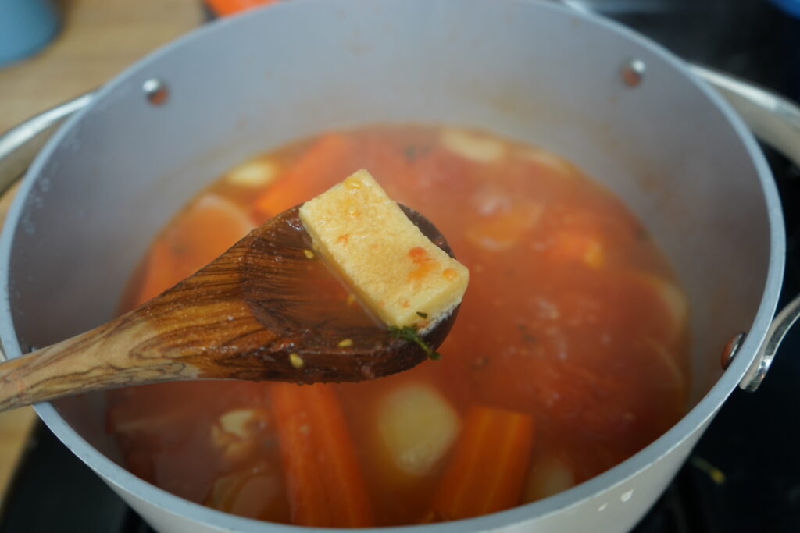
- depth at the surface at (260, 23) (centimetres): 35.1
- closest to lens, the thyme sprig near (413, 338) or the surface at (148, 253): thyme sprig near (413, 338)
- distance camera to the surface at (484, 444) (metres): 0.287
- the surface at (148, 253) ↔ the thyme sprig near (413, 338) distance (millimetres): 160
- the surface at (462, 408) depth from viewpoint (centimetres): 29.9
